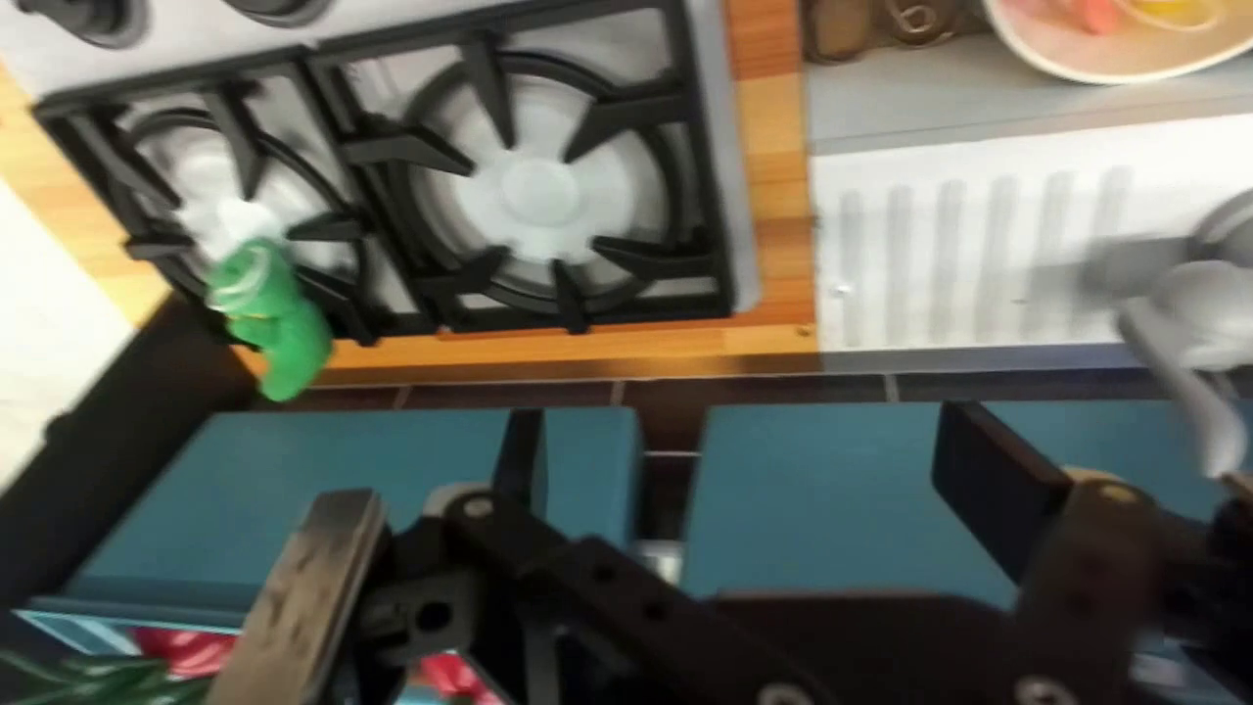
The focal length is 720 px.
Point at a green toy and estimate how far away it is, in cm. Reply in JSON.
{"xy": [276, 323], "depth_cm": 30.8}
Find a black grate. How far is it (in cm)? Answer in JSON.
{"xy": [238, 137], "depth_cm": 27.4}
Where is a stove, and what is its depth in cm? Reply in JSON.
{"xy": [191, 39], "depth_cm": 26.9}
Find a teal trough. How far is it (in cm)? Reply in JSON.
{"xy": [285, 455], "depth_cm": 35.2}
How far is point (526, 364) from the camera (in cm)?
38.3
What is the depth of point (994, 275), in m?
0.296
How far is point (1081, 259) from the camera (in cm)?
28.4
